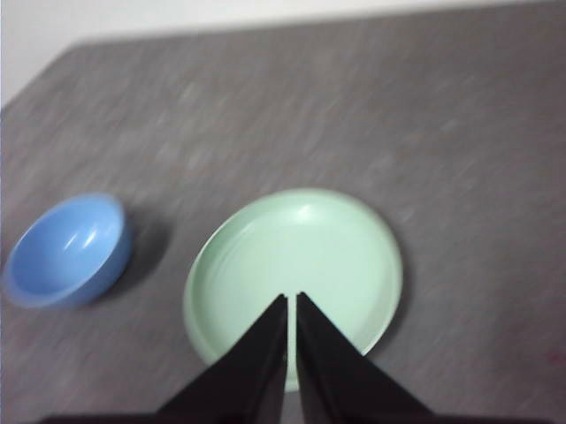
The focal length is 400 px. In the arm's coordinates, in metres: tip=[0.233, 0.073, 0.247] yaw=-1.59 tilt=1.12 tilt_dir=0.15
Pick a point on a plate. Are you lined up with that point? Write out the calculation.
Plate: pixel (297, 265)
Going straight down, the gripper lands: below the picture
Error right in the picture: about -0.062 m
Error up in the picture: about 0.163 m
Picture right, in the arm's axes = (cos(yaw), sin(yaw)) = (cos(-1.59), sin(-1.59)) = (-0.019, -1.000)
Picture up, in the arm's axes = (-sin(yaw), cos(yaw)) = (1.000, -0.019)
Move = error right * picture right + error up * picture up = -0.062 * (-0.019, -1.000) + 0.163 * (1.000, -0.019) = (0.164, 0.059) m
Target = tip + move = (0.233, 0.073) + (0.164, 0.059) = (0.397, 0.132) m
Length of the move = sqrt(0.164^2 + 0.059^2) = 0.174 m
Lined up (within 0.02 m)? 0.174 >= 0.02, so no
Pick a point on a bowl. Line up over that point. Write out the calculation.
Bowl: pixel (67, 248)
Going straight down, the gripper lands: below the picture
Error right in the picture: about -0.336 m
Error up in the picture: about 0.219 m
Picture right, in the arm's axes = (cos(yaw), sin(yaw)) = (cos(-1.59), sin(-1.59)) = (-0.019, -1.000)
Picture up, in the arm's axes = (-sin(yaw), cos(yaw)) = (1.000, -0.019)
Move = error right * picture right + error up * picture up = -0.336 * (-0.019, -1.000) + 0.219 * (1.000, -0.019) = (0.225, 0.332) m
Target = tip + move = (0.233, 0.073) + (0.225, 0.332) = (0.458, 0.405) m
Length of the move = sqrt(0.225^2 + 0.332^2) = 0.401 m
Already lined up (within 0.02 m)? 0.401 >= 0.02, so no
